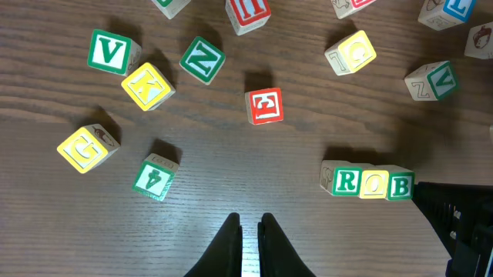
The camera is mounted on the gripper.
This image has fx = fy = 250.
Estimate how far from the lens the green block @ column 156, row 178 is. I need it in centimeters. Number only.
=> 22.2
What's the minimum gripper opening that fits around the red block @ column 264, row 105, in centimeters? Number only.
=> 3.1
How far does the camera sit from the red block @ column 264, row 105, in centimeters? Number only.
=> 22.7
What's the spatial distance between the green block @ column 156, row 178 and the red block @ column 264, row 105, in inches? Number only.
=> 4.6
